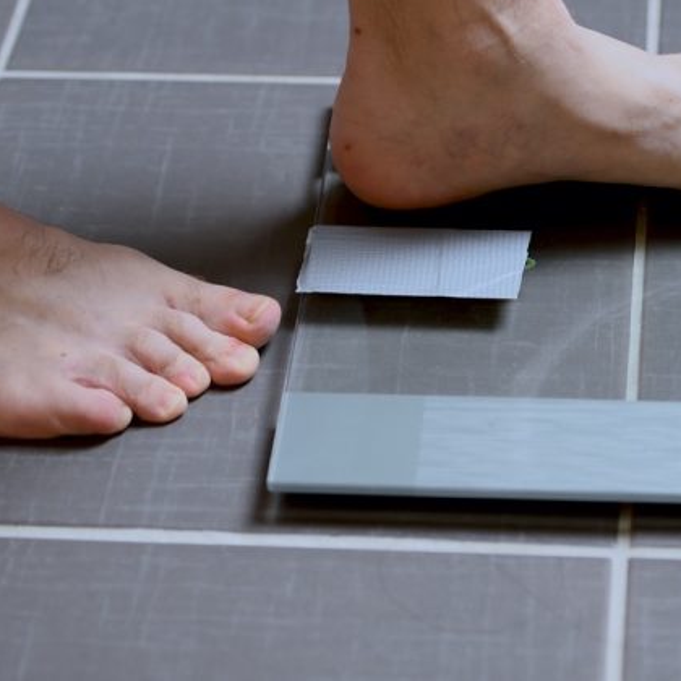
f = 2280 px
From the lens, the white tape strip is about 1.023 meters away.
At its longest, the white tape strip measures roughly 0.098 meters.
